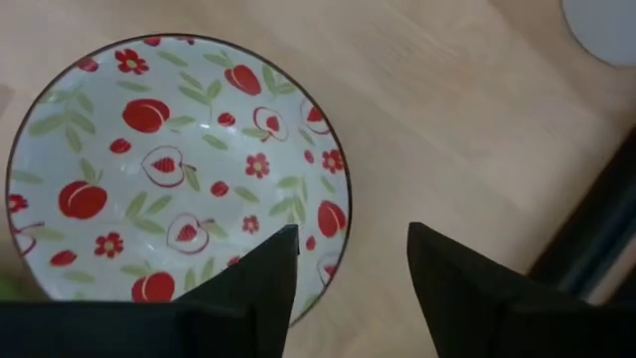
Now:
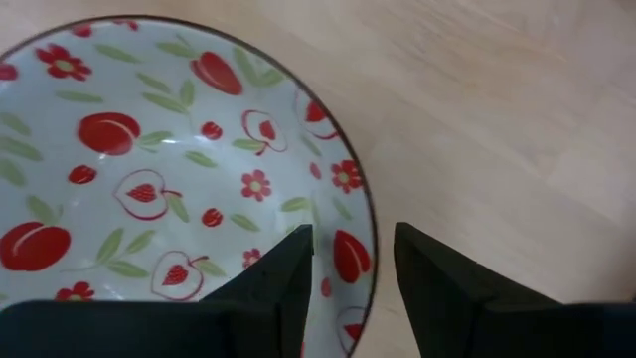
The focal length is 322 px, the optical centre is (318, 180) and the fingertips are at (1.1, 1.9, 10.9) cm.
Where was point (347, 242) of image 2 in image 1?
[329, 207]
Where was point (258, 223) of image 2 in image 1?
[257, 195]
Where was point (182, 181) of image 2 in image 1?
[197, 158]
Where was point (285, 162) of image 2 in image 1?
[284, 148]
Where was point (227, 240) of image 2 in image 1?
[230, 207]
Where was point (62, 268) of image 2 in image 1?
[100, 219]
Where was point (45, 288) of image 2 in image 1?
[88, 234]
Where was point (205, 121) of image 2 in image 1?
[222, 112]
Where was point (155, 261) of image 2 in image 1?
[170, 220]
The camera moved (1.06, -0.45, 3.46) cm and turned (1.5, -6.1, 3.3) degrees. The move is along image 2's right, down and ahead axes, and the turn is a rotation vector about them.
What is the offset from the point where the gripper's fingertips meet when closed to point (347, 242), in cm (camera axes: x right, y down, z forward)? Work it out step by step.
In image 1: (329, 207)
Lens distortion: small
With the camera's turn undone = (329, 207) rotated by (-1.5, 6.1, -3.3) degrees = (365, 214)
Disparity in y = 214 - 242 = -28 px
Pixels from centre = 214 - 180 = 34 px
Depth = (focal length * move down - pixels from centre * move ahead) / disparity = (322 * (-0.45) - 34 * 3.46) / (-28) = (-144.9 - 117.64) / (-28) = -262.54 / (-28) = 9.4 cm
Right of the camera = (x - centre x) * depth / focal length = (347 - 318) * 9.4 / 322 = 0.8 cm
Down from the camera = (y - centre y) * depth / focal length = (242 - 180) * 9.4 / 322 = 1.8 cm
From the fingertips = (right, down, depth) - fingertips = (0.8, 1.8, 9.4) - (1.1, 1.9, 10.9) = (-0.3, -0.1, -1.5) cm
Would closing now pinch that exact spot? yes
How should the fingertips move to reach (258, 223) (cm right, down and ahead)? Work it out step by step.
In image 1: (257, 195)
Lens distortion: small
With the camera's turn undone = (257, 195) rotated by (-1.5, 6.1, -3.3) degrees = (293, 206)
Disparity in x = 293 - 258 = 35 px
Pixels from centre = 293 - 318 = -25 px
Depth = (focal length * move right - pixels from centre * move ahead) / disparity = (322 * 1.06 - (-25) * 3.46) / 35 = (341.32 - (-86.5)) / 35 = 427.82 / 35 = 12.2 cm
Right of the camera = (x - centre x) * depth / focal length = (258 - 318) * 12.2 / 322 = -2.3 cm
Down from the camera = (y - centre y) * depth / focal length = (223 - 180) * 12.2 / 322 = 1.6 cm
From the fingertips = (right, down, depth) - fingertips = (-2.3, 1.6, 12.2) - (1.1, 1.9, 10.9) = (-3.4, -0.3, 1.3) cm
Would closing now pinch that exact spot? maybe
